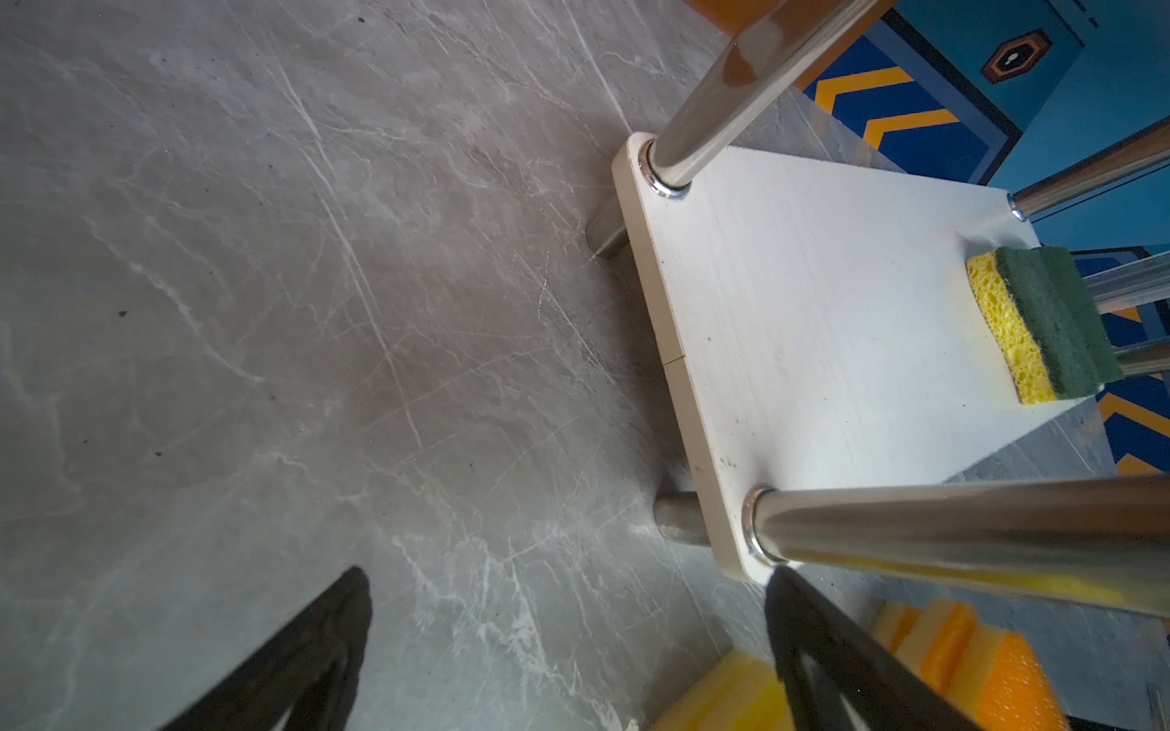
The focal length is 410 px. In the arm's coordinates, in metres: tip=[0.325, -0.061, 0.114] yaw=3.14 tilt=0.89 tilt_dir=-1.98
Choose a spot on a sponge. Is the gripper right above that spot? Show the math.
Sponge: at (1030, 287)
Going straight down, the gripper lands at: (472, 552)
Gap right in the image ~ 0.384 m
Gap up in the image ~ 0.163 m
Image right, in the arm's axes = (cos(yaw), sin(yaw)) = (cos(3.14), sin(3.14)) = (-1.000, 0.002)
Image up, in the arm's axes = (-sin(yaw), cos(yaw)) = (-0.002, -1.000)
Move = gap right * image right + gap up * image up = 0.384 * (-1.000, 0.002) + 0.163 * (-0.002, -1.000) = (-0.384, -0.162) m
Target = tip + move = (0.325, -0.061) + (-0.384, -0.162) = (-0.059, -0.223) m
Distance to move = sqrt((-0.384)**2 + (-0.162)**2) = 0.417 m
Lined up (within 0.02 m)? 0.417 >= 0.02, so no
